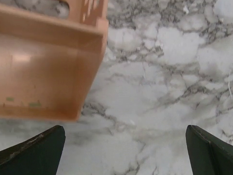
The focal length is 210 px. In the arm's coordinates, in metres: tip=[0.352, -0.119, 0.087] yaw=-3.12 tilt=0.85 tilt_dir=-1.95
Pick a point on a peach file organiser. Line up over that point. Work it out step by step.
Peach file organiser: pixel (16, 67)
Going straight down, the gripper lands at: (100, 115)
Offset right in the image ≈ -0.072 m
Offset up in the image ≈ 0.047 m
Image right, in the arm's axes = (cos(yaw), sin(yaw)) = (cos(-3.12), sin(-3.12)) = (-1.000, -0.022)
Image up, in the arm's axes = (-sin(yaw), cos(yaw)) = (0.022, -1.000)
Move = offset right × image right + offset up × image up = -0.072 × (-1.000, -0.022) + 0.047 × (0.022, -1.000) = (0.073, -0.045) m
New position = tip + move = (0.352, -0.119) + (0.073, -0.045) = (0.425, -0.164) m
Distance to move = √(0.073² + (-0.045)²) = 0.086 m
Lined up before the move (within 0.02 m)? 0.086 ≥ 0.02, so no
